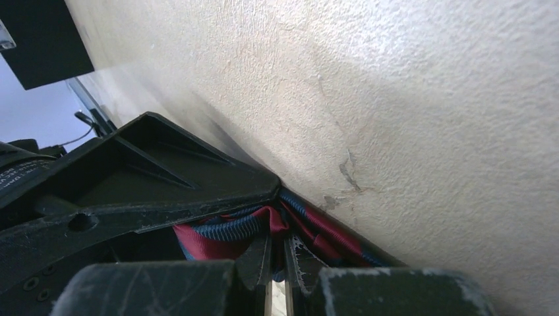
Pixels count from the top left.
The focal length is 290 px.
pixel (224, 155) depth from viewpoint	147 mm.
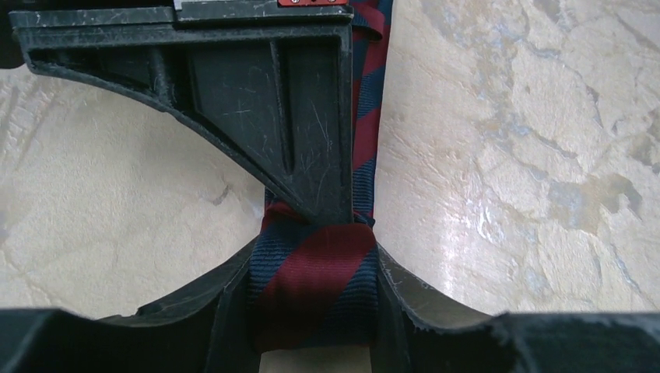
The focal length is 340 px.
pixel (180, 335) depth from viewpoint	59 mm.
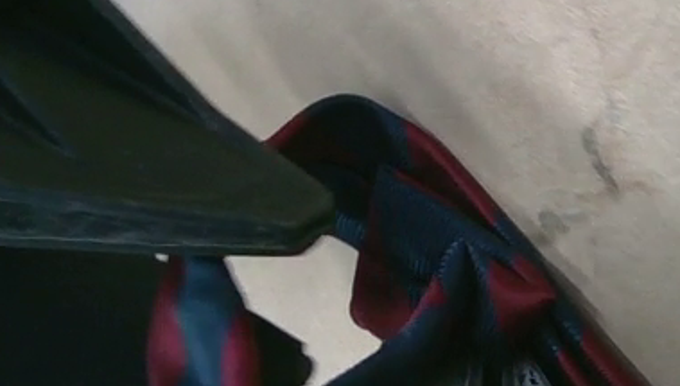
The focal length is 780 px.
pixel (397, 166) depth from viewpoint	171 mm.
